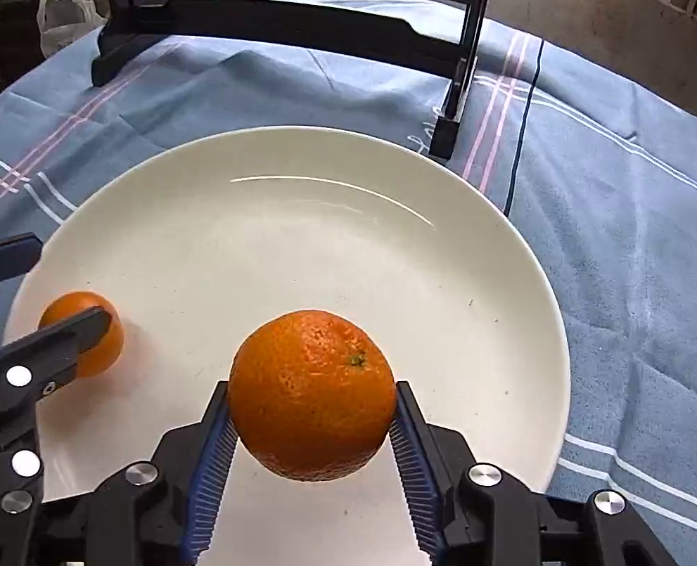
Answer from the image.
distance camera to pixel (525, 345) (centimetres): 18.5
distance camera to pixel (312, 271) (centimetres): 22.1
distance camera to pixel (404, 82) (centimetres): 35.5
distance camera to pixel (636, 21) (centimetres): 65.7
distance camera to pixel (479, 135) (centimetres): 31.6
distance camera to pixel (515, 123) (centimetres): 33.2
